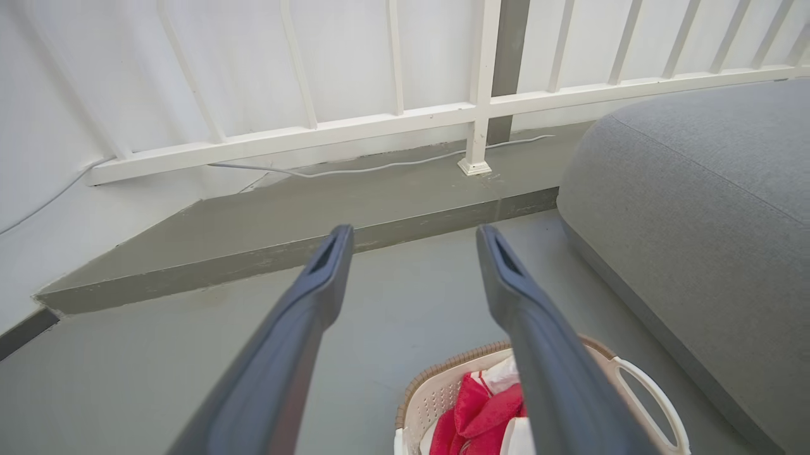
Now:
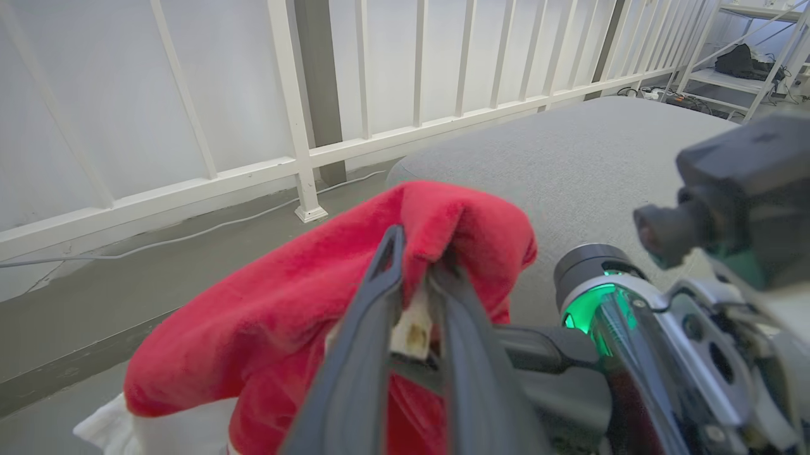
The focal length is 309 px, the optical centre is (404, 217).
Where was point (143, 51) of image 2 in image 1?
out of view
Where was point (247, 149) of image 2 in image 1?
[421, 95]
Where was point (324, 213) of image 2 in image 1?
[488, 169]
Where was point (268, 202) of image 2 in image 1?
[431, 151]
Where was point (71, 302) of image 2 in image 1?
[271, 207]
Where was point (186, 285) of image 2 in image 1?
[359, 212]
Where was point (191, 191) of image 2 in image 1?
[378, 124]
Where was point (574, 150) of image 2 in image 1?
out of view
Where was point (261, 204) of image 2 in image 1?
[425, 152]
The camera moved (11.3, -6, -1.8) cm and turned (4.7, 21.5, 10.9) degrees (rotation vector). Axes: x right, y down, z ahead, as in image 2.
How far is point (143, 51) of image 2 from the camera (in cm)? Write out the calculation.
Same point in image 1: out of view, so can't triangulate
Estimated depth ≈ 67.2 cm
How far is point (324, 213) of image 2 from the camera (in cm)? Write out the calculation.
Same point in image 1: (488, 169)
Lens distortion: small
Without the rotation = (488, 169) rotated by (-4.7, -21.5, -10.9) degrees = (363, 192)
Disparity in x = 363 - 324 = 39 px
Pixels from centre = 363 - 404 = -41 px
Depth = (focal length · move right - pixels from centre · move ahead) / disparity = (309 · 11.3 - (-41) · (-1.8)) / 39 = (3491.7 - 73.8) / 39 = 3417.9 / 39 = 87.6 cm
